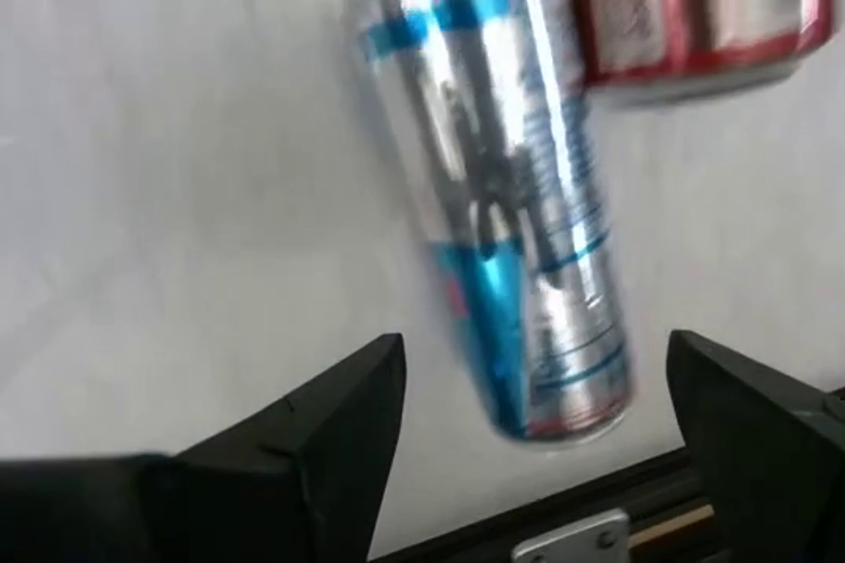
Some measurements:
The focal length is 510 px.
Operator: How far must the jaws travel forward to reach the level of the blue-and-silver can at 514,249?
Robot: 25 millimeters more.
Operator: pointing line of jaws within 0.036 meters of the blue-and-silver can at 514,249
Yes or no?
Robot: Yes
